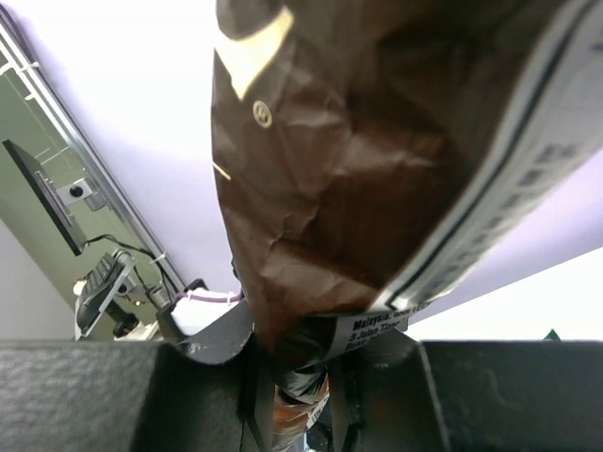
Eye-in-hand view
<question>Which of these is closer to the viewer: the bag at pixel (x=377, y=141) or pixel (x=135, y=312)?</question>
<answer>The bag at pixel (x=377, y=141).</answer>
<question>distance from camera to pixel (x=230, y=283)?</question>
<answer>33.1 in.</answer>
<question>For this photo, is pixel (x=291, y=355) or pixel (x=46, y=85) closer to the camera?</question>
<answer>Pixel (x=291, y=355).</answer>
